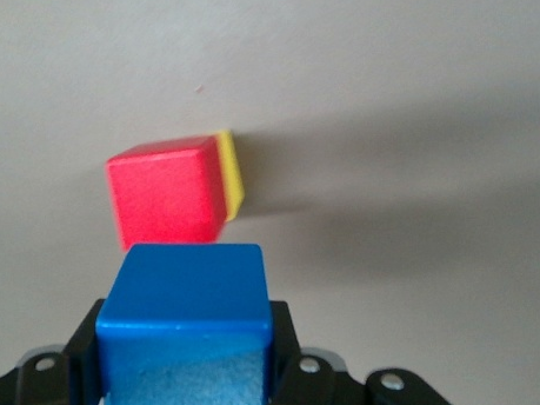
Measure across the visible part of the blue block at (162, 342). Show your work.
Real span ~ 4.6 cm
Edges: (99, 342), (270, 342)
Span in pixels = 270 - 99 = 171 px
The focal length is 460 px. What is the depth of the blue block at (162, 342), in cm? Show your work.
Distance from the camera = focal length * real span / span in pixels = 460 * 4.6 / 171 = 12.4 cm
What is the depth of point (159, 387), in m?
0.12
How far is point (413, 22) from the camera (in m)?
0.28
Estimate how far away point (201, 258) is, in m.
0.15
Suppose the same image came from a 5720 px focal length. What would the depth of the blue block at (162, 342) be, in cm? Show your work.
Distance from the camera = focal length * real span / span in pixels = 5720 * 4.6 / 171 = 153.9 cm
